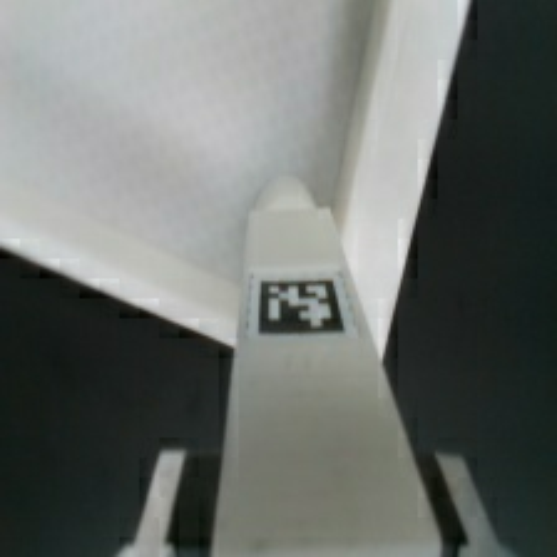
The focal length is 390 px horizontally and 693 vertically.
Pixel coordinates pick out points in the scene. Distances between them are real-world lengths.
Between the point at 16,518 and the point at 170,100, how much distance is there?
6.02 inches

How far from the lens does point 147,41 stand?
0.558 ft

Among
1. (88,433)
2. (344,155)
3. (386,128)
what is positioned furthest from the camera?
(88,433)

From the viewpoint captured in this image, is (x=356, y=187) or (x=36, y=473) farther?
(x=36, y=473)

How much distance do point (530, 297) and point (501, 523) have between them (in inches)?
3.01

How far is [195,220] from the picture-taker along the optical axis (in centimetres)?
18.4

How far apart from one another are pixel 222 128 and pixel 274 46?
3.1cm

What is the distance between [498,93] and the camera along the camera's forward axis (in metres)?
0.181

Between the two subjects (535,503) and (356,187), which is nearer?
(356,187)

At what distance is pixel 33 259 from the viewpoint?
6.88 inches

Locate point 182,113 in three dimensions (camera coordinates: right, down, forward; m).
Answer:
(-0.045, -0.040, 0.176)

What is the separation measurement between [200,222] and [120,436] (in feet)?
0.255

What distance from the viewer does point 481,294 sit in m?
0.198

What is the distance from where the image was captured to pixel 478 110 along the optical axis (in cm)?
18.2

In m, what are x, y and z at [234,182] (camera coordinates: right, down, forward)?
(-0.022, -0.024, 0.182)

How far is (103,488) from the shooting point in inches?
8.20

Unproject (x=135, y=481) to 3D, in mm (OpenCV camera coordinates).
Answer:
(-78, 62, 208)

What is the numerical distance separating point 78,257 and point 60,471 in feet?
0.245

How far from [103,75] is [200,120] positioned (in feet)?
0.140

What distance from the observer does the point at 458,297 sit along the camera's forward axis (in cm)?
19.8

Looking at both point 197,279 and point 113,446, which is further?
point 113,446

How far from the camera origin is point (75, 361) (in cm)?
19.5

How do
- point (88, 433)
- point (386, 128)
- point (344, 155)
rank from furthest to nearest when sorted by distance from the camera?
point (88, 433) → point (344, 155) → point (386, 128)
